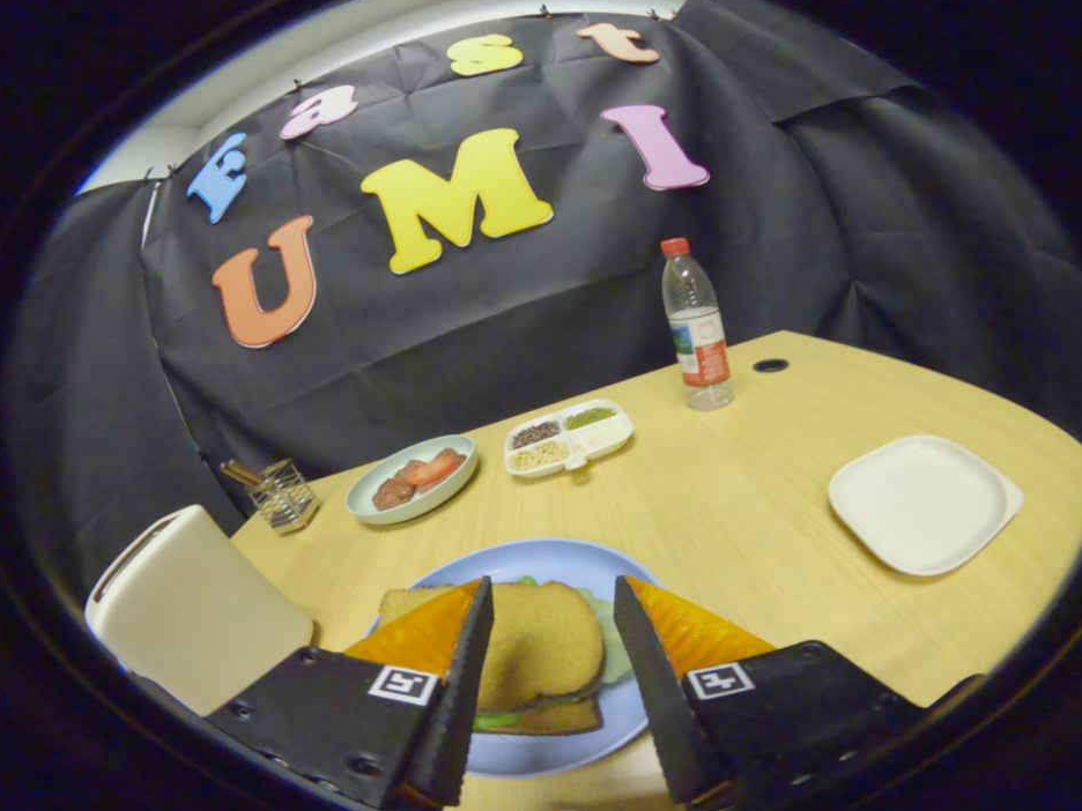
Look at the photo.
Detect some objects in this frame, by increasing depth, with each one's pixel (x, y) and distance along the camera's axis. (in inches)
1. clear plastic bottle: [691, 310]; 15.1 in
2. white divided tray: [605, 437]; 17.0 in
3. light green bowl: [358, 503]; 17.6 in
4. yellow letter: [486, 169]; 23.9 in

